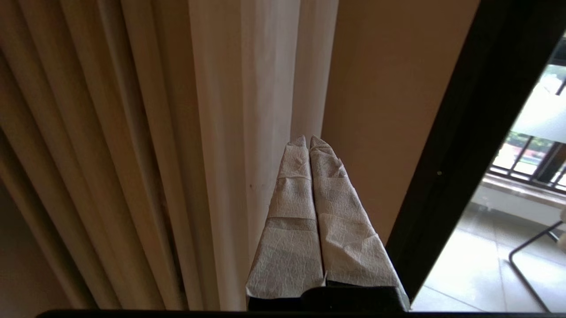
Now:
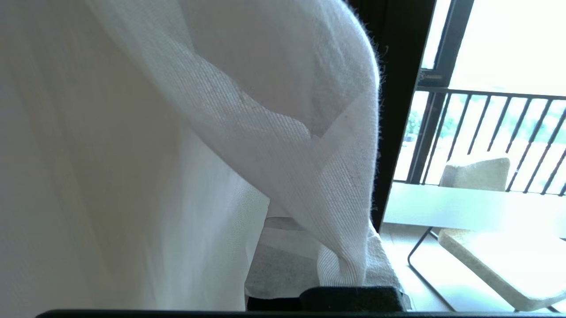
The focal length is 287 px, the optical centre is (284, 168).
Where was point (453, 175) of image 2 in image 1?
out of view
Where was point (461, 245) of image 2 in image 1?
out of view
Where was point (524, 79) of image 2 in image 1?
out of view
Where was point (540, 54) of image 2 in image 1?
out of view
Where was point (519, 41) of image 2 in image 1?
out of view
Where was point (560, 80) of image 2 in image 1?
out of view
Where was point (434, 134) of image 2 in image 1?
out of view
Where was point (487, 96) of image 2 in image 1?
out of view
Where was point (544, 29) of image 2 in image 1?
out of view
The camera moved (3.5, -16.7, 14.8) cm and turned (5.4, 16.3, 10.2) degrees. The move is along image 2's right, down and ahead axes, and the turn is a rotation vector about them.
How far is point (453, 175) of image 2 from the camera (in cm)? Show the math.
Same point in image 1: out of view, so can't triangulate
Estimated depth ≈ 154.5 cm
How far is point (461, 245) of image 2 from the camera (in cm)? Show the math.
Same point in image 1: out of view, so can't triangulate
Estimated depth ≈ 153.5 cm
